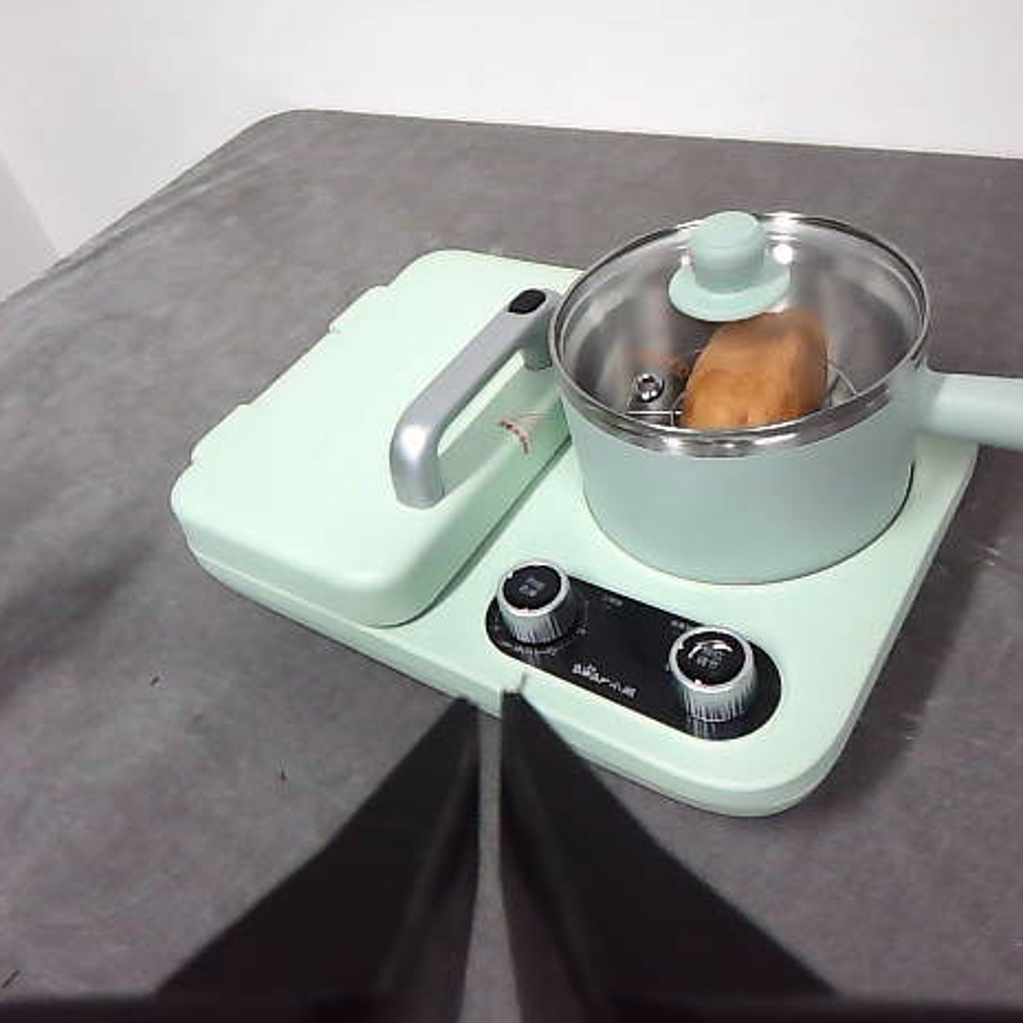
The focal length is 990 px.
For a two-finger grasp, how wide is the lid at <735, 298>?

0.100 metres

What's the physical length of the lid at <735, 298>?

0.154 metres

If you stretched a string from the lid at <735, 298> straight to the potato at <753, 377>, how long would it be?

0.033 metres

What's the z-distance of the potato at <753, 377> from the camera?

0.409 metres

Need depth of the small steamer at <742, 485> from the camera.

0.392 metres

